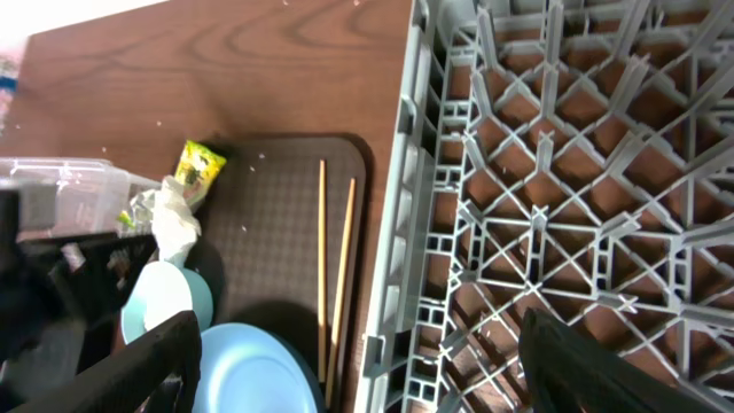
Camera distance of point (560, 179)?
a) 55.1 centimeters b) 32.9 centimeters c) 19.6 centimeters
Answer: b
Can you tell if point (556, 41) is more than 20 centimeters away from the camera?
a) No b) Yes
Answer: b
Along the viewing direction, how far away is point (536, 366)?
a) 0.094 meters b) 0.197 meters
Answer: a
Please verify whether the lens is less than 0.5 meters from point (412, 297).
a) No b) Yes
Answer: b
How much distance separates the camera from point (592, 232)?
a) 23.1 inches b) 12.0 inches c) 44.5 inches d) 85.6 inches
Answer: b
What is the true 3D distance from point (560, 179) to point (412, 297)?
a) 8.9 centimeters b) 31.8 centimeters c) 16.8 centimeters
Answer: c
